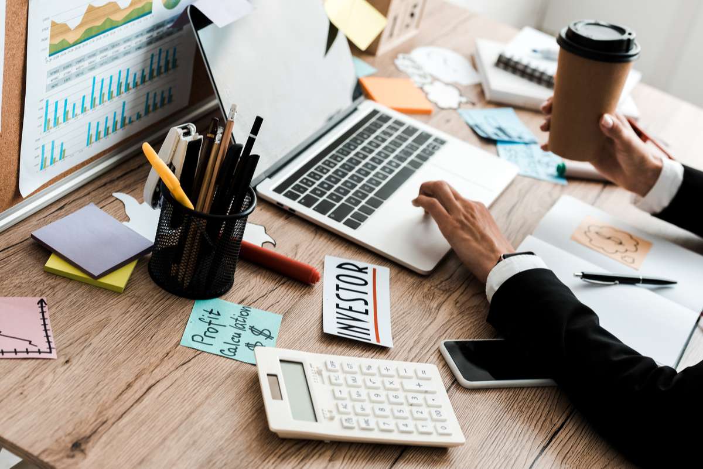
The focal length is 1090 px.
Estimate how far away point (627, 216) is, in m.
1.132
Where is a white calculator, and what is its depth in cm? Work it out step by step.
Position in the image: (355, 399)
Edges: (260, 383), (454, 416)
Apparent size = sqrt((454 - 260)**2 + (416 - 383)**2) = 197 px
Real size ~ 14.7 cm
Distance = focal length * real size / apparent size = 1090 * 14.7 / 197 = 81.3 cm
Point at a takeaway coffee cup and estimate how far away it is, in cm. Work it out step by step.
Position in the image: (588, 85)
Edges: (569, 158), (605, 22)
Apparent size = sqrt((605 - 569)**2 + (158 - 22)**2) = 141 px
Real size ~ 13.2 cm
Distance = focal length * real size / apparent size = 1090 * 13.2 / 141 = 102.0 cm
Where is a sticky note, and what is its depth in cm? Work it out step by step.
Position in the image: (92, 242)
Edges: (33, 232), (150, 250)
Apparent size = sqrt((150 - 33)**2 + (250 - 232)**2) = 118 px
Real size ~ 9.6 cm
Distance = focal length * real size / apparent size = 1090 * 9.6 / 118 = 88.7 cm
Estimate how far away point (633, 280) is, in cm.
100.3
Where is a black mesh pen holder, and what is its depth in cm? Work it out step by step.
Position in the image: (197, 247)
Edges: (163, 288), (250, 187)
Apparent size = sqrt((250 - 163)**2 + (288 - 187)**2) = 133 px
Real size ~ 10.5 cm
Distance = focal length * real size / apparent size = 1090 * 10.5 / 133 = 86.1 cm
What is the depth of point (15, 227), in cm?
90.0
